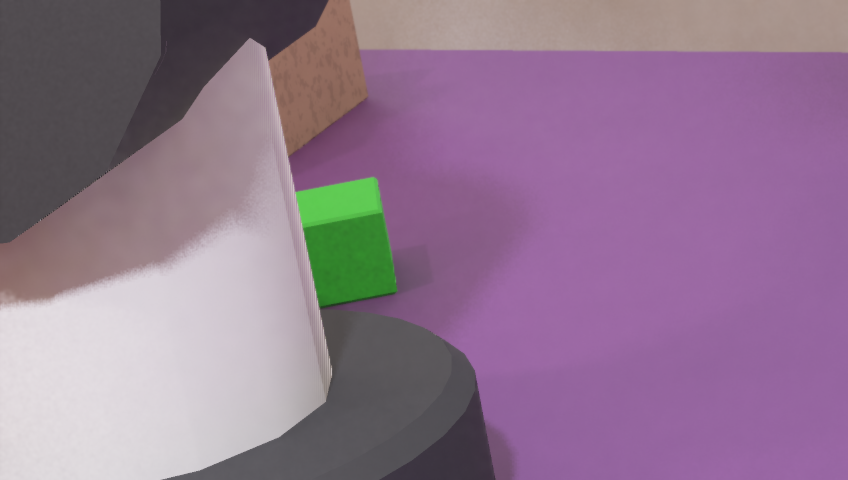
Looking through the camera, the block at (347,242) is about 0.619 metres away.
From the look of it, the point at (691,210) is 0.650 metres from the camera.
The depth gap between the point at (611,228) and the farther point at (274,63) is 0.161 metres.
